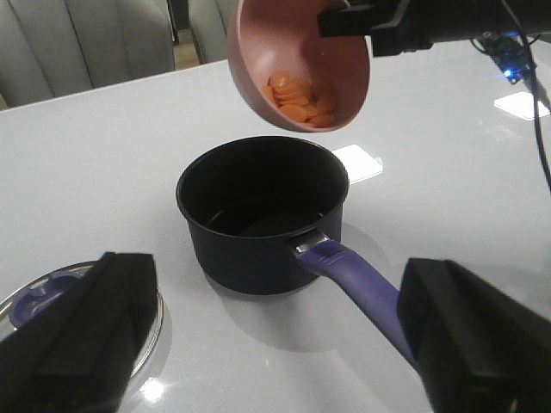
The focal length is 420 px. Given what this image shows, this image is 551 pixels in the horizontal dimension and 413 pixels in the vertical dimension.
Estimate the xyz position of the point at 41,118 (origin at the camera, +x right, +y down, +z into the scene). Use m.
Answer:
(-0.412, -0.122, 0.748)

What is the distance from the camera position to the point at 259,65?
1.191 feet

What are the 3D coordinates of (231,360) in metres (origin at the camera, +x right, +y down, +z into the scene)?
(-0.038, 0.147, 0.360)

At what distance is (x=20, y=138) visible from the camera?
695 millimetres

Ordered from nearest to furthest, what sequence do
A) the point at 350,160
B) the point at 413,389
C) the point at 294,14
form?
the point at 413,389, the point at 294,14, the point at 350,160

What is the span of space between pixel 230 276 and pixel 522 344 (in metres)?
0.34

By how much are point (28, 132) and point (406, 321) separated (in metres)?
0.76

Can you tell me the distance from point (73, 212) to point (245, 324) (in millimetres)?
284

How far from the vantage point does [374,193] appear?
1.725ft

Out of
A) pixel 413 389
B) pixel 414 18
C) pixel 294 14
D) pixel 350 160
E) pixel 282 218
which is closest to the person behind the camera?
pixel 414 18

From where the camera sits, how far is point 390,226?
18.73 inches

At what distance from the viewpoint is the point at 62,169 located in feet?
2.01

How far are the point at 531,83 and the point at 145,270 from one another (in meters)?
0.33

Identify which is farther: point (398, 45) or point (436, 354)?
point (398, 45)

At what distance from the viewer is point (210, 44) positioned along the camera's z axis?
1237 mm

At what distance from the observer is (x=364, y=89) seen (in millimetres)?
353

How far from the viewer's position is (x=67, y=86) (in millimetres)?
1212

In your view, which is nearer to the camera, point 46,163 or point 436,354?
point 436,354

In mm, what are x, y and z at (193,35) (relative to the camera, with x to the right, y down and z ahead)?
(-237, -432, 1208)

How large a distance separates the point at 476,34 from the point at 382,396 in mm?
276

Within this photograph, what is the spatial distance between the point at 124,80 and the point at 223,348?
42.86 inches

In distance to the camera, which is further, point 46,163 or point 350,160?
point 46,163

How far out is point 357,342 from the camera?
36.6 cm
